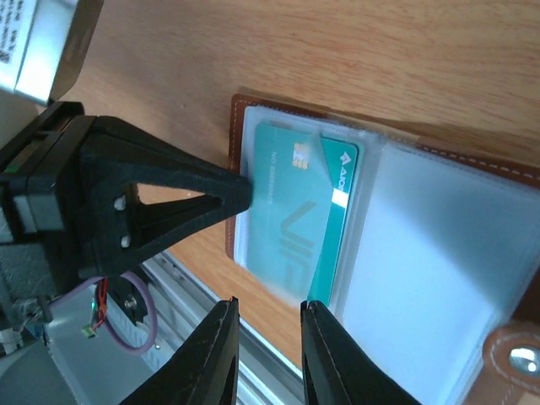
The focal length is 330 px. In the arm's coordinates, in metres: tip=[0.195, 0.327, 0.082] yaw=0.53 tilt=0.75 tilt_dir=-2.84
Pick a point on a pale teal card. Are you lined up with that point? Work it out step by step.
Pale teal card: at (287, 212)
Going straight down, the gripper lands at: (364, 252)
Error right in the image ≈ -0.042 m
Error up in the image ≈ 0.008 m
Image right, in the arm's axes = (cos(yaw), sin(yaw)) = (cos(0.53), sin(0.53)) = (0.863, 0.506)
Image up, in the arm's axes = (-sin(yaw), cos(yaw)) = (-0.506, 0.863)
Move = error right · image right + error up · image up = -0.042 · (0.863, 0.506) + 0.008 · (-0.506, 0.863) = (-0.040, -0.014) m
Goal = tip + move = (0.195, 0.327) + (-0.040, -0.014) = (0.155, 0.313) m
Length of the move = √((-0.040)² + (-0.014)²) = 0.042 m
Lined up (within 0.02 m)? 0.042 ≥ 0.02, so no
